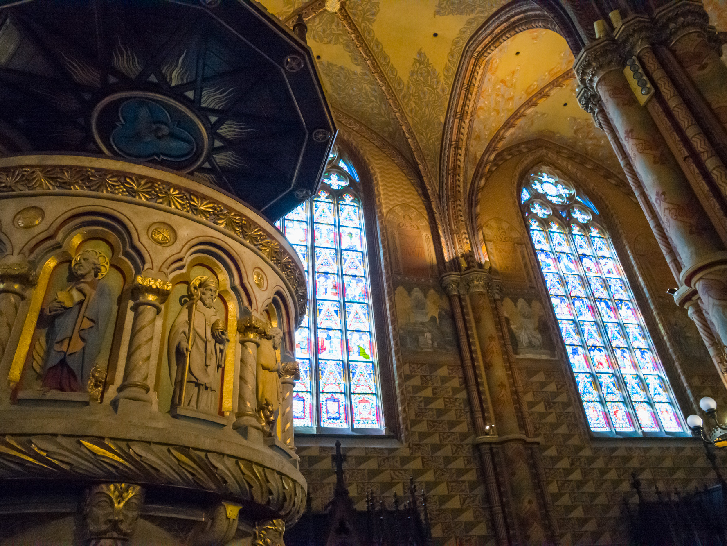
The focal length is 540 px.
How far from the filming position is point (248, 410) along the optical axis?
3.06 metres

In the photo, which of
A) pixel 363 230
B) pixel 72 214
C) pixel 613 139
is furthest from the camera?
pixel 363 230

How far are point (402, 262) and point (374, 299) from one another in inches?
42.2

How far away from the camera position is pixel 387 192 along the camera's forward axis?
1194 centimetres

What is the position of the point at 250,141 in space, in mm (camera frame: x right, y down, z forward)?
(-910, -1062, 4364)

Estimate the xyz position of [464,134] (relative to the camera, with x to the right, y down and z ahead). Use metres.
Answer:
(2.30, -3.17, 12.36)

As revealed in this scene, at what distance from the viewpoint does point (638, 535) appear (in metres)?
9.16

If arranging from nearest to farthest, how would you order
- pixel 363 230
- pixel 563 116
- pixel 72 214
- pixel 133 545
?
1. pixel 133 545
2. pixel 72 214
3. pixel 363 230
4. pixel 563 116

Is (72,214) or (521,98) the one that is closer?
(72,214)

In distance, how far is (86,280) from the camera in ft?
9.45

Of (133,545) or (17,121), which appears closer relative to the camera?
(133,545)

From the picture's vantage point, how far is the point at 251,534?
300 cm

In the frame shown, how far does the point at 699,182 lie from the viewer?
5.45m

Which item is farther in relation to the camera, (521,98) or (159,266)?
(521,98)

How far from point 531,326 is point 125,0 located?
962 cm

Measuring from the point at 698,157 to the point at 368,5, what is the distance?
774 centimetres

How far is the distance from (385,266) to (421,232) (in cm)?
151

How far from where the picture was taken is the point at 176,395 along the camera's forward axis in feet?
9.18

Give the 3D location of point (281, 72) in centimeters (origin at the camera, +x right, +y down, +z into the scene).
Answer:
(-60, -146, 393)

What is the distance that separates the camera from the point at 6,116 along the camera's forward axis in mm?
3948

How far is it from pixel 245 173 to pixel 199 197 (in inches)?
52.7

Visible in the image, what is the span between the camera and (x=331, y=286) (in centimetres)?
1042

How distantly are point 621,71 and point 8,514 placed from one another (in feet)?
23.9
